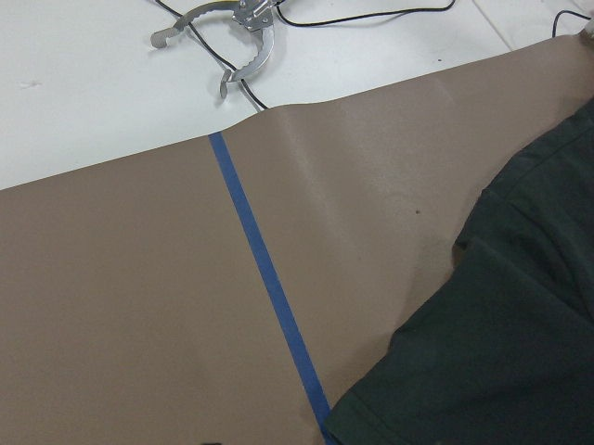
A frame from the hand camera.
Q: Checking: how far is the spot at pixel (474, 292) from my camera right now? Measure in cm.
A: ~28.9 cm
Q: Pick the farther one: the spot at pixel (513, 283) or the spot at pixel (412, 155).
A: The spot at pixel (412, 155)
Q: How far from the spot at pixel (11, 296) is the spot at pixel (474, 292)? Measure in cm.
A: ~30.0 cm
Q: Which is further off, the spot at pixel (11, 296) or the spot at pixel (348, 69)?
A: The spot at pixel (348, 69)
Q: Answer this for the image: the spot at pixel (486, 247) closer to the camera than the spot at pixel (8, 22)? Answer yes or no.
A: Yes
